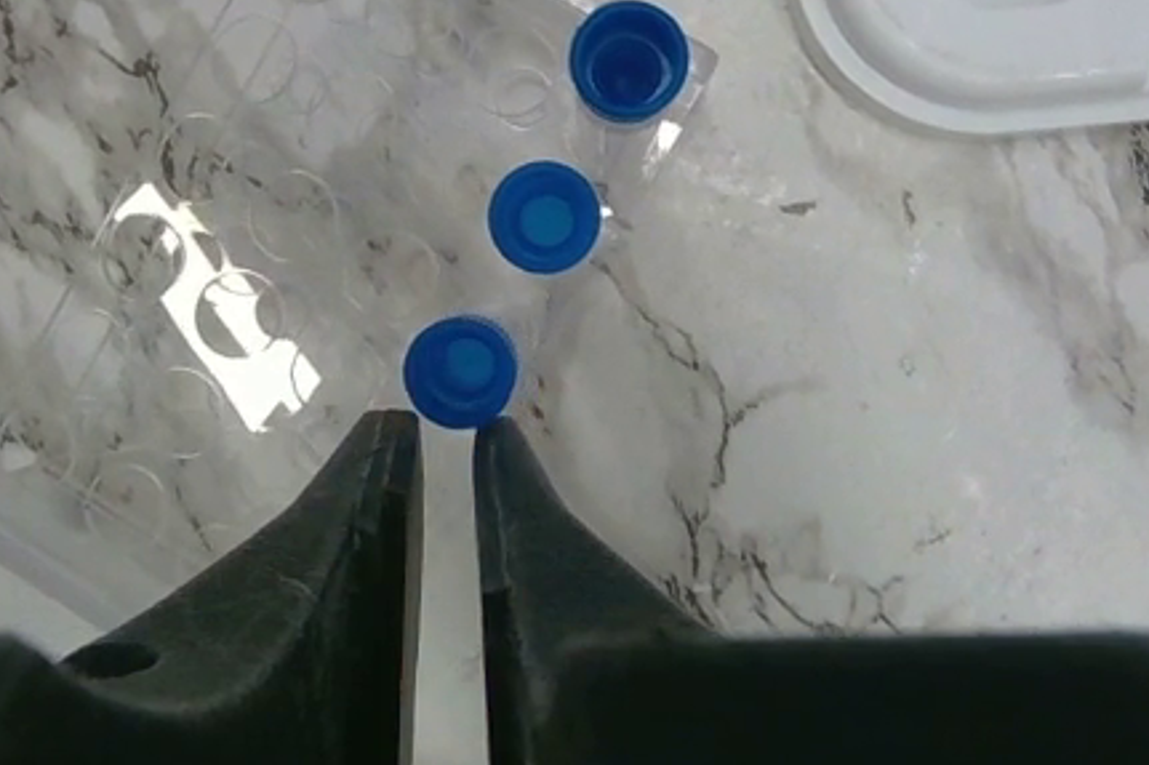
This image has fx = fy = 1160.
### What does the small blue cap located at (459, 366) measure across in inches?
about 0.5 in

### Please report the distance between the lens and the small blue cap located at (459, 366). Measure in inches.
about 5.1 in

